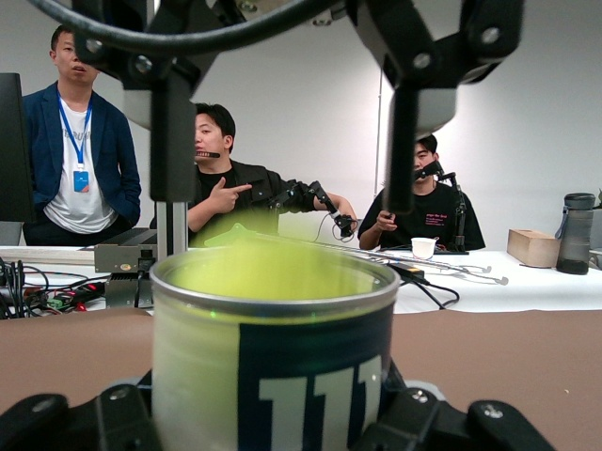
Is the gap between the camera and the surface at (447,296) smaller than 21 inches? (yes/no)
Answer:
No
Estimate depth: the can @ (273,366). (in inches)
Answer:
The depth is 3.6 inches.
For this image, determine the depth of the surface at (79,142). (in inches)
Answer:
The surface at (79,142) sits about 59.7 inches away.
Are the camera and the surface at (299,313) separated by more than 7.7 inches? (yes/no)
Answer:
No
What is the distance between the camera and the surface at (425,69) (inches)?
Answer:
Somewhere near 4.7 inches.
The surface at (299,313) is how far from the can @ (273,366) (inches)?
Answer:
Approximately 0.6 inches.
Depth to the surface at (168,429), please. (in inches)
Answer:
The camera is 4.0 inches from the surface at (168,429).
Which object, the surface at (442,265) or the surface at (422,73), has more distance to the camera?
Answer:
The surface at (442,265) is the farther one.
